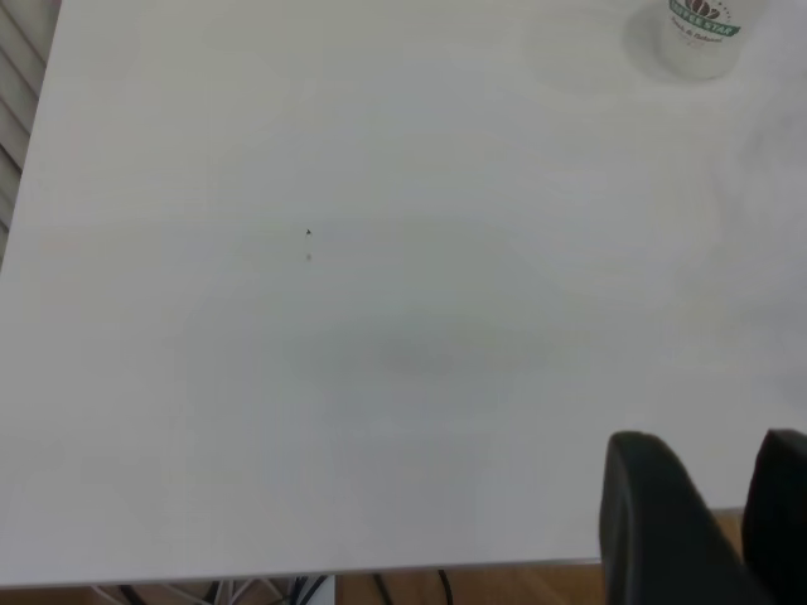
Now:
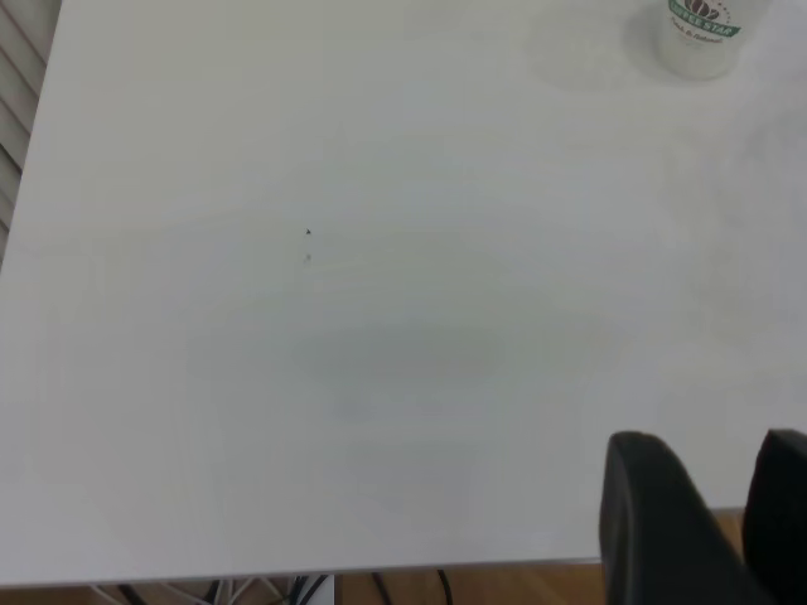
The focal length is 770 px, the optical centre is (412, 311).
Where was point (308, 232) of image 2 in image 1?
[308, 232]
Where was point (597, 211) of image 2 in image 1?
[597, 211]
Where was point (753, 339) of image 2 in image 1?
[754, 339]
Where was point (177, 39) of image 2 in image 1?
[177, 39]
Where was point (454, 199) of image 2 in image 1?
[455, 199]
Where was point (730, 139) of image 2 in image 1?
[731, 139]
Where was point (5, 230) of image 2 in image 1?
[5, 229]
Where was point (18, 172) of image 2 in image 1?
[17, 171]
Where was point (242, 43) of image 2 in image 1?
[242, 43]
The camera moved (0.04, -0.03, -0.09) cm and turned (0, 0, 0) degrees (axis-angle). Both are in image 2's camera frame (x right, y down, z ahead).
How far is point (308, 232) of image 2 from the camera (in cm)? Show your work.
Same point in image 1: (308, 232)
Lens distortion: small
Corrected for the turn = (308, 232) rotated by (0, 0, 0) degrees = (308, 232)
Disparity in x = 308 - 308 = 0 px, too small to triangulate
Depth ≈ 56.2 cm
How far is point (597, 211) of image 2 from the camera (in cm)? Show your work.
Same point in image 1: (597, 211)
Lens distortion: small
Corrected for the turn = (597, 211) rotated by (0, 0, 0) degrees = (597, 211)
Disparity in x = 597 - 597 = 0 px, too small to triangulate
Depth ≈ 56.2 cm
